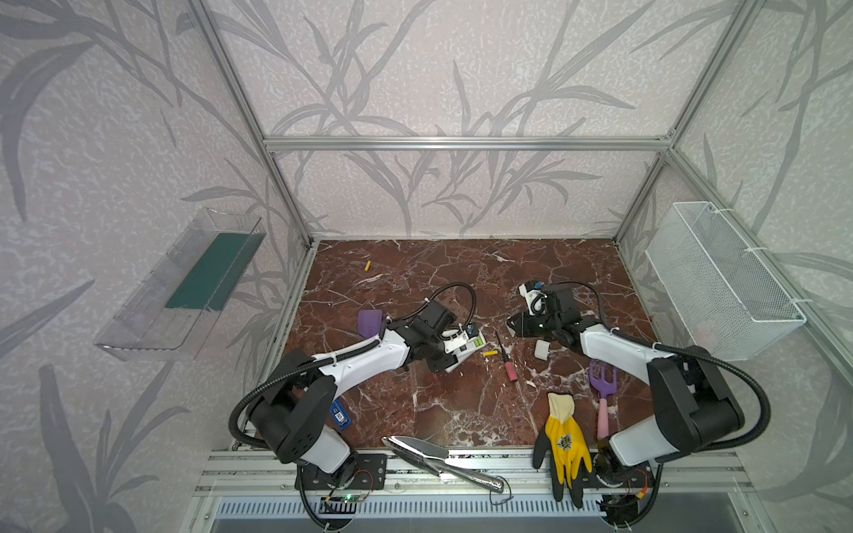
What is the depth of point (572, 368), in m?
0.926
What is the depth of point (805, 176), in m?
0.632
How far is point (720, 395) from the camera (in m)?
0.462
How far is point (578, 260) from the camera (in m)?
1.191
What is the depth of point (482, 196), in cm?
116.0
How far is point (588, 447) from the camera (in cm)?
74.8
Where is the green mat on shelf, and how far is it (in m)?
(220, 270), 0.664 m
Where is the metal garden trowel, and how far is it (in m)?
(435, 459), 0.783 m
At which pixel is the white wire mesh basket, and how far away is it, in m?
(727, 301), 0.652 m
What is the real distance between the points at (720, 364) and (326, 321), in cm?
95.3
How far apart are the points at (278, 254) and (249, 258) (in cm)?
37.6
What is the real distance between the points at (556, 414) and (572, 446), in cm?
8.0
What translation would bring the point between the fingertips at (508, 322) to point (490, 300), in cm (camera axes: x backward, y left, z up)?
-14.6, 3.2, 4.8
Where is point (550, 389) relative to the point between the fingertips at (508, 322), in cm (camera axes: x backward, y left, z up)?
4.0, -10.7, -17.5
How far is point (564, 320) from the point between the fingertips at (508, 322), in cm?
21.7
